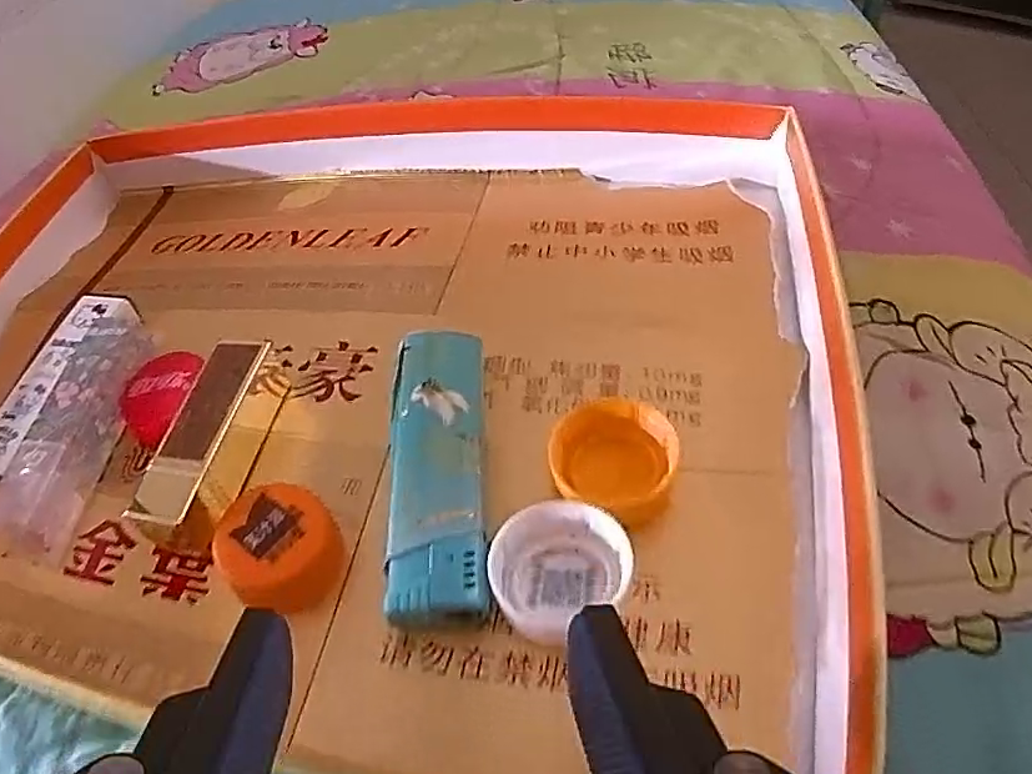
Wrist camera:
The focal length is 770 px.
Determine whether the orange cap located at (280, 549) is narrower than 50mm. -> Yes.
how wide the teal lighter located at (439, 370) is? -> About 21mm.
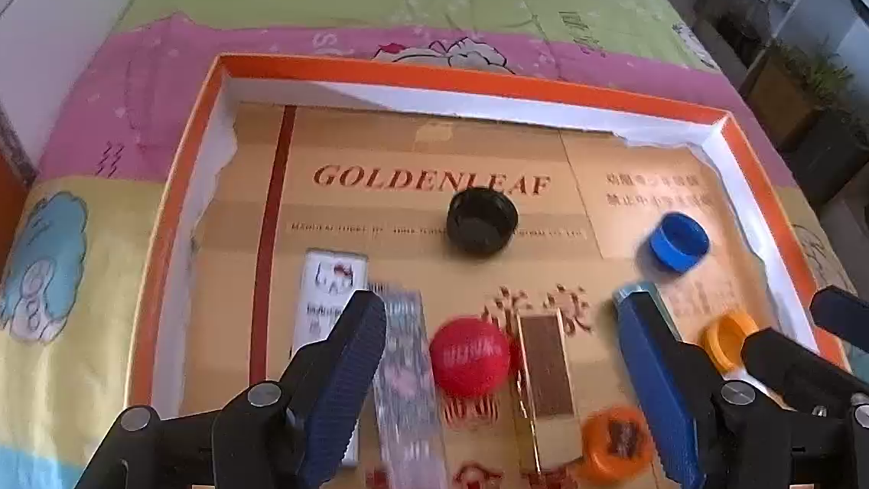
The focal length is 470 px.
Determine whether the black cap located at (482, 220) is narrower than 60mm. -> Yes.
